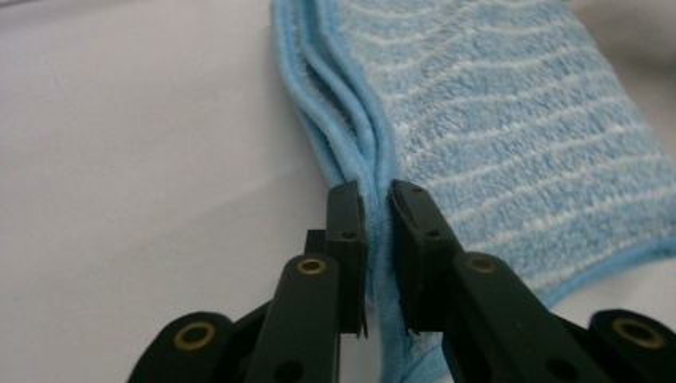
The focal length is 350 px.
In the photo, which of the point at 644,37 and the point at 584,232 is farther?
the point at 644,37

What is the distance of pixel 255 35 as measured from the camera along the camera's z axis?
0.166 m

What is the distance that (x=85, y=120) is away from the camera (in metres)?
0.135

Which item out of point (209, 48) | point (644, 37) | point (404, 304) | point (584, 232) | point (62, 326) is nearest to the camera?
point (404, 304)

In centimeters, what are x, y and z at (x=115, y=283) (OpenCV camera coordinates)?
(-7.4, 3.0, 11.5)

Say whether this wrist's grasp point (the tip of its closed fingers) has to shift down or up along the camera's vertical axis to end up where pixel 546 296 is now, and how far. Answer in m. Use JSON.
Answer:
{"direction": "down", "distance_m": 0.027}

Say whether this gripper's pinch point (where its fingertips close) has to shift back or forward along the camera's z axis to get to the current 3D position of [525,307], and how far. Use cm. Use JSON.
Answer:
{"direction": "back", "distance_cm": 5.4}

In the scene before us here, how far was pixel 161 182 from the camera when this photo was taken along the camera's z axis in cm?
13.0

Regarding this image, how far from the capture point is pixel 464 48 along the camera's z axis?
163 millimetres

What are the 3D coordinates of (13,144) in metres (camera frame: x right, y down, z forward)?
(-0.120, -0.017, 0.126)

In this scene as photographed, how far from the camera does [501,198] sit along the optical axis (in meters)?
0.129

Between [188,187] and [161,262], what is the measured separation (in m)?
0.029

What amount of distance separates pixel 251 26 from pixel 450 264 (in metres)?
0.150

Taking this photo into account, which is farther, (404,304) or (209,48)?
(209,48)

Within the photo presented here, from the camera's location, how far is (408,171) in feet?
0.392

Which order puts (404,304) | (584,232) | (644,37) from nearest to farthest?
(404,304) → (584,232) → (644,37)

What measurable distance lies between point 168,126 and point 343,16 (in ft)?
0.293

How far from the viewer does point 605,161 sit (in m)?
0.153

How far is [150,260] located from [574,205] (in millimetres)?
162

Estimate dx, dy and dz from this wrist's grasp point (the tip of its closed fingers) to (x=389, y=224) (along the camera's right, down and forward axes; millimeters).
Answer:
(5, 2, -17)

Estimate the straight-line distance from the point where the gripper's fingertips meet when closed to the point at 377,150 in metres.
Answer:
0.022

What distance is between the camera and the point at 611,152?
0.157 meters

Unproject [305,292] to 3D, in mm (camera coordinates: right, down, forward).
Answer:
(-6, 18, 63)

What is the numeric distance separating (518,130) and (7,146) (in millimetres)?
204

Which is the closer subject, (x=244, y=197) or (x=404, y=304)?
(x=404, y=304)

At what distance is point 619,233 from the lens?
0.139 meters

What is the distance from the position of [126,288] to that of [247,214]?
46 mm
